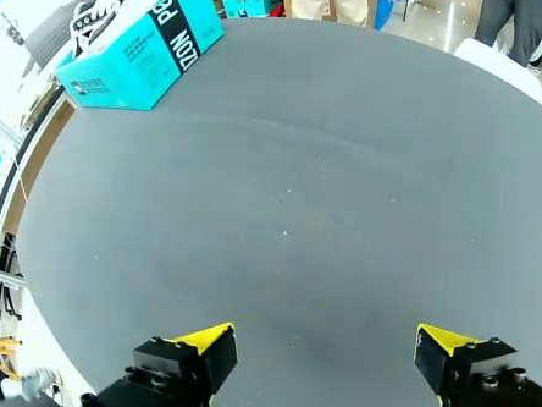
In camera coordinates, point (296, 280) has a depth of 220 millimeters.
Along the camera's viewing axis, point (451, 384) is 52 millimeters out.
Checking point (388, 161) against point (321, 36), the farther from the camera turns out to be point (321, 36).
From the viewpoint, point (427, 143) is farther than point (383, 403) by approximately 91 millimeters.
